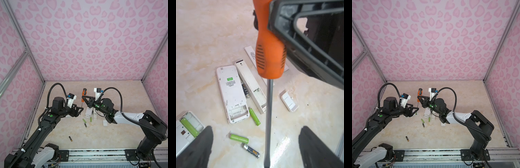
**Is the lime green battery at 189,127 right of the gripper or left of it? Tell me briefly.**
Confirmed: left.

**Tell the distance of the fingers tips to the black battery at 244,89. Tell me briefly.**
About 225 millimetres straight-line.

**how far forward along the approach axis is the lime green battery at 189,127 relative to the finger tips
Tell me briefly.**
About 95 millimetres along the axis.

